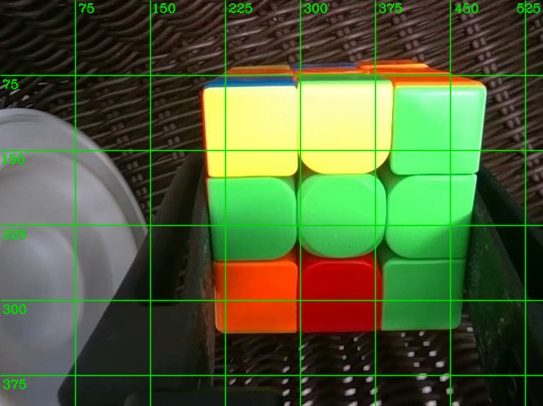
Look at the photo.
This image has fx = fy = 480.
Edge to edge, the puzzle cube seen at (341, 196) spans 2.0 centimeters.
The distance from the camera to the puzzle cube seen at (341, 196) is 10.6 centimeters.
